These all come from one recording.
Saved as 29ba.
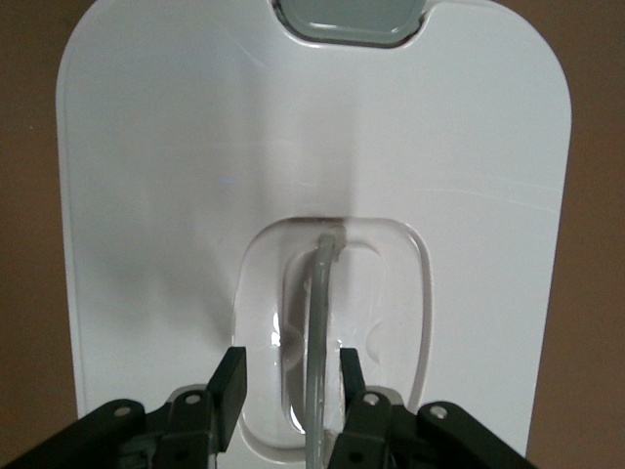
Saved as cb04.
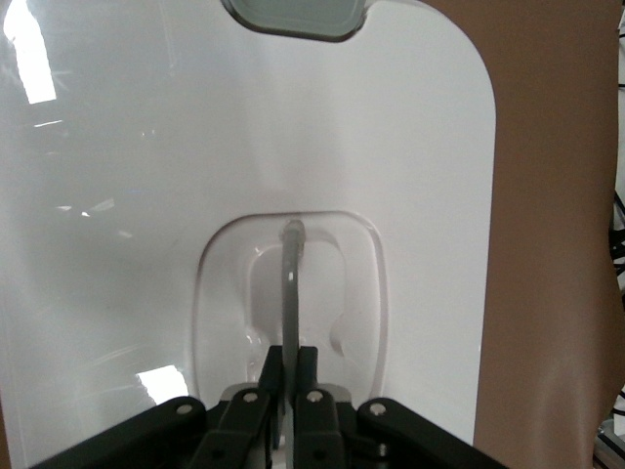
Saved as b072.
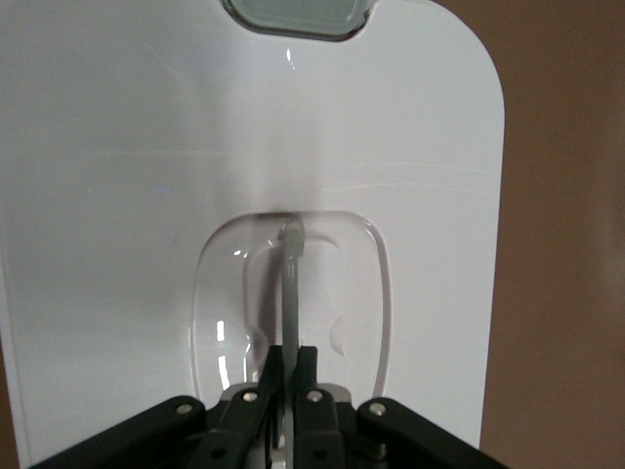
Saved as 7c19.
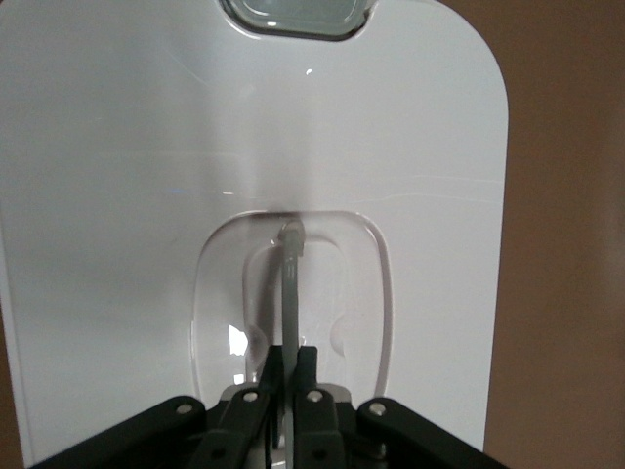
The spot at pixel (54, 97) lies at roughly 14.2 cm from the camera.
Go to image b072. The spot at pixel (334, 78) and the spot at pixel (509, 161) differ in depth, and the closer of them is the spot at pixel (334, 78).
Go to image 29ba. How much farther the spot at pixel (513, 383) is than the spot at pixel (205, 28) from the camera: 6.0 cm.
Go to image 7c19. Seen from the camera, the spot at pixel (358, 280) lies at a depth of 20.2 cm.
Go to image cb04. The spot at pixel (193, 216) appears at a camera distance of 16.9 cm.
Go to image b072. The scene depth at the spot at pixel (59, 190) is 14.7 cm.
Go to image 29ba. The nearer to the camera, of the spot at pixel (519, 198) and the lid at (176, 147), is the lid at (176, 147).
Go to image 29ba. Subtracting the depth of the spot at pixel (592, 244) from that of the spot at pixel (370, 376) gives -17.9 cm.
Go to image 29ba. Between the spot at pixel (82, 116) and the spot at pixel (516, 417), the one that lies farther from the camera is the spot at pixel (516, 417).
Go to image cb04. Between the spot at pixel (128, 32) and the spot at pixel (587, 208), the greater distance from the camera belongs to the spot at pixel (587, 208).
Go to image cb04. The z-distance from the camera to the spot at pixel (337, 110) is 17.6 cm.
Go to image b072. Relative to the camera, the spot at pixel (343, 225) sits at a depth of 19.0 cm.
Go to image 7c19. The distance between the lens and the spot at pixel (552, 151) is 39.4 cm.
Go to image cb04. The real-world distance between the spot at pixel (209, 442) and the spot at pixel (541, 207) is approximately 45.1 cm.
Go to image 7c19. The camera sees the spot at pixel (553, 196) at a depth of 40.4 cm.
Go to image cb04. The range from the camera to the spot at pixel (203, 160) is 16.6 cm.
